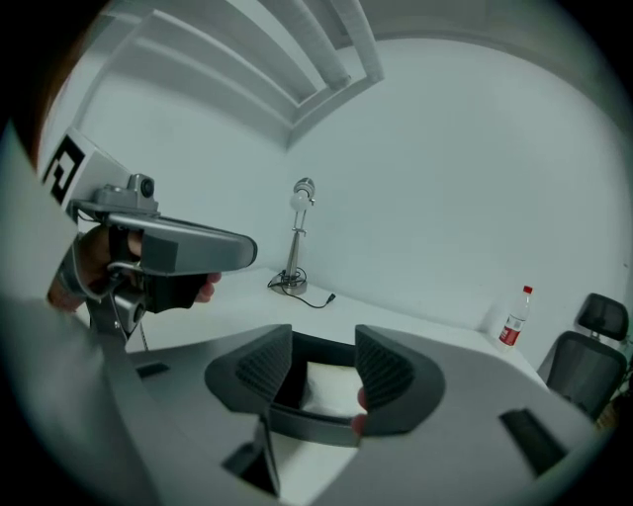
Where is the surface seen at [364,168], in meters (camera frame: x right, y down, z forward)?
(0.190, -0.344, 0.557)

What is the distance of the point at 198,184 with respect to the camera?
458 mm

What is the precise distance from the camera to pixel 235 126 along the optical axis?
499 millimetres

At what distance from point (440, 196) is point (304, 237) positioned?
1.965 feet

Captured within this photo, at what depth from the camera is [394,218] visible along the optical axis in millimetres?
515

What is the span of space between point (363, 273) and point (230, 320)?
1.604ft

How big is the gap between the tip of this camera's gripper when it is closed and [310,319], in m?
0.345

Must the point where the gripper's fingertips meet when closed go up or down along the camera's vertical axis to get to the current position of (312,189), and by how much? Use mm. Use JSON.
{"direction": "up", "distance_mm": 218}

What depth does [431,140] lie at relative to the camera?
412mm

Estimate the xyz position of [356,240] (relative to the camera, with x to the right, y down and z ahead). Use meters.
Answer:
(0.155, -0.044, 0.594)

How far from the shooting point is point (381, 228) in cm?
54.2

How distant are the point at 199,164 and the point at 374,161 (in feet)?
2.281

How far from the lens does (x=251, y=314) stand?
0.387 m

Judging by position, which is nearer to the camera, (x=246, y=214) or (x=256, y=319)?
(x=256, y=319)

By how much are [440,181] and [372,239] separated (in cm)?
33.9

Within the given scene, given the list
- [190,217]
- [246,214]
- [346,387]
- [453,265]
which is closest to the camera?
[346,387]

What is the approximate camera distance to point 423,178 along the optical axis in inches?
17.62

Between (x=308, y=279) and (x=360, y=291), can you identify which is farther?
(x=308, y=279)

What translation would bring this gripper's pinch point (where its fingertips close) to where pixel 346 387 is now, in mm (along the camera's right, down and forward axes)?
(45, 132, 52)

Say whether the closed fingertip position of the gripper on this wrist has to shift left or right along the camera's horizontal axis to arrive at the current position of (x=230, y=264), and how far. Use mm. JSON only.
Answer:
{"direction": "left", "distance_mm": 54}

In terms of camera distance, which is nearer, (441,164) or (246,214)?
(441,164)

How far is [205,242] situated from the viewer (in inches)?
3.04

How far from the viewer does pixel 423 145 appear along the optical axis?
1.412ft

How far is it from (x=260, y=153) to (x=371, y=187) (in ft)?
1.840

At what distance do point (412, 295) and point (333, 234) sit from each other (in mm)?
399

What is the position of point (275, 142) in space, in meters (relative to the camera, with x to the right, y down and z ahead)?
(-0.234, -0.593, 0.691)

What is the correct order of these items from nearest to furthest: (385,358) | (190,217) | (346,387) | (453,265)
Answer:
(385,358), (346,387), (453,265), (190,217)
